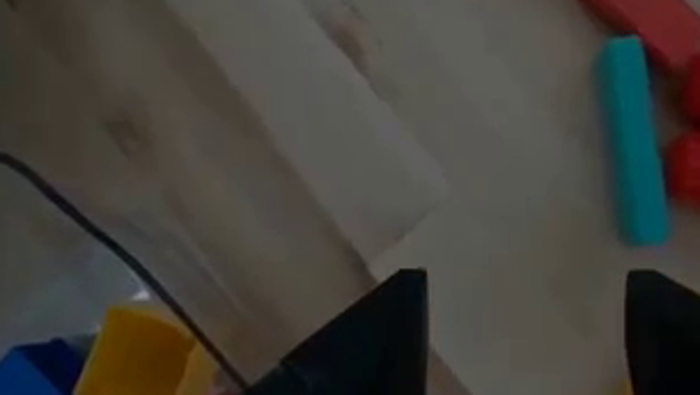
What is the depth value of the surface at x=72, y=127? Answer in a sentence. Answer: I'd say 0.318 m.
What is the depth value of the surface at x=182, y=148? Answer in a sentence. Answer: I'd say 0.310 m.
What is the depth value of the surface at x=92, y=189? Answer in a sentence. Answer: I'd say 0.315 m.
What is the depth value of the surface at x=547, y=88? Answer in a sentence. Answer: I'd say 0.288 m.
What is the depth value of the surface at x=389, y=265? Answer in a sentence. Answer: I'd say 0.294 m.
What is the depth value of the surface at x=329, y=12? Answer in a sentence. Answer: I'd say 0.304 m.
What's the z-distance of the surface at x=10, y=210 from the camera? Tell me briefly. Answer: Looks like 0.320 m.
If you measured straight from the surface at x=92, y=189 to the surface at x=182, y=148 with a ruler, what would you get? Tell me briefly. Answer: Somewhere around 0.039 m.
